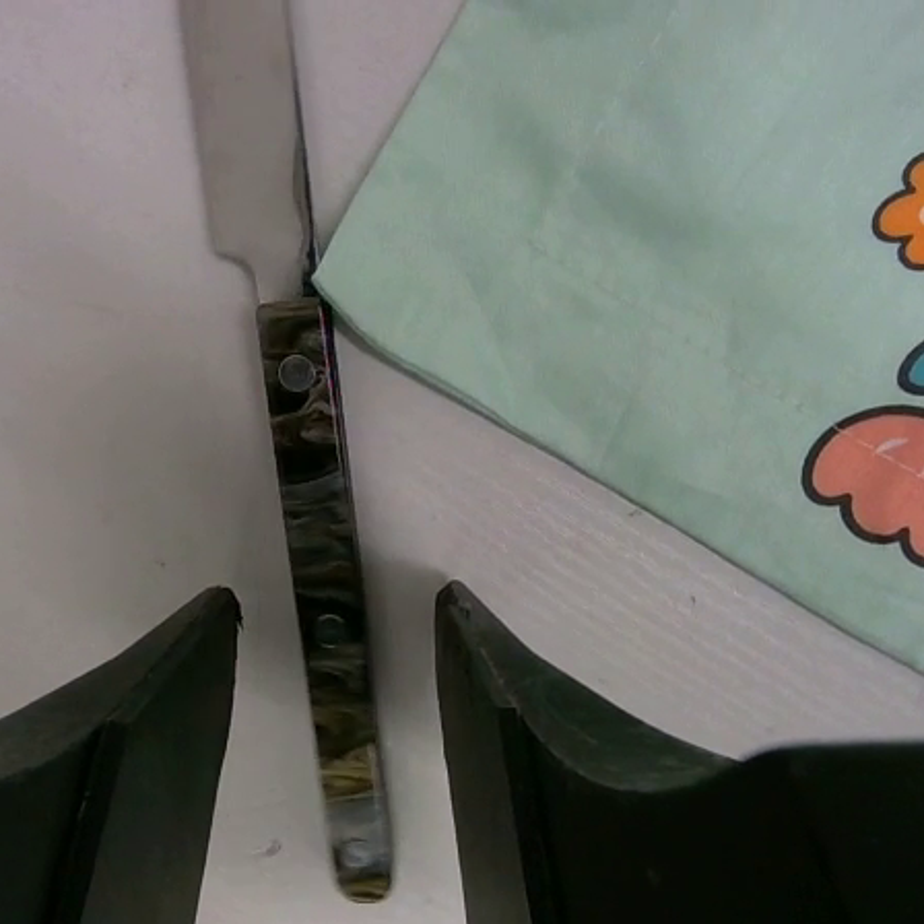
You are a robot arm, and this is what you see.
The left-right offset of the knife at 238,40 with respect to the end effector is 1.5 centimetres left.
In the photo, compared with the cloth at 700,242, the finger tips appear lower.
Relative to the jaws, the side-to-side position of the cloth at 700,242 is 5.9 centimetres right.
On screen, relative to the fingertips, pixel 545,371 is higher.
